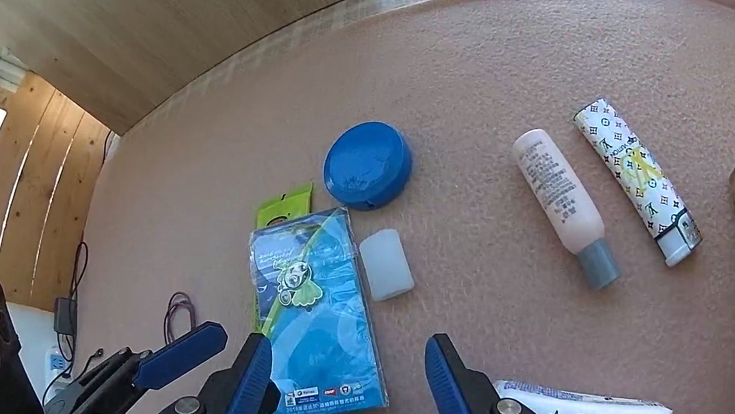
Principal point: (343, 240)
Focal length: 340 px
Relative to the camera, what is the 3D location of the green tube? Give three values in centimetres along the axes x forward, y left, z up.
(21.2, 3.9, 2.9)
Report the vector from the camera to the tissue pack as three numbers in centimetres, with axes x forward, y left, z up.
(7.9, -9.4, -5.4)
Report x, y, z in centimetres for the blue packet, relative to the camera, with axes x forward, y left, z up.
(16.8, 1.4, -2.9)
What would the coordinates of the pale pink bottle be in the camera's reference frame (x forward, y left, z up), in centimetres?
(11.3, -8.5, 1.9)
